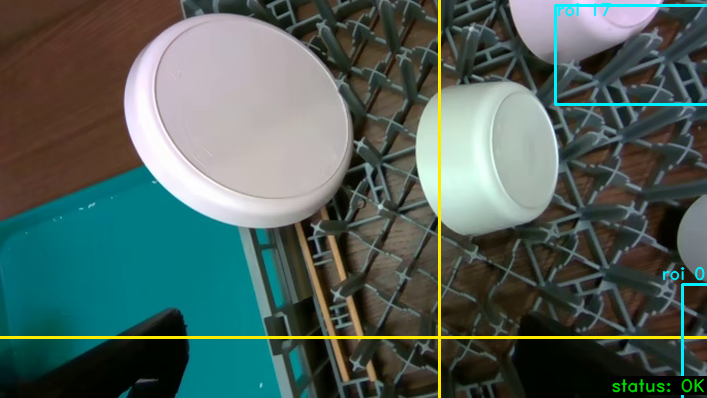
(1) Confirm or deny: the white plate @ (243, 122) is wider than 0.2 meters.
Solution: No
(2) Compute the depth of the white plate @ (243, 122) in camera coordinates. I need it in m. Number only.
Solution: 0.265
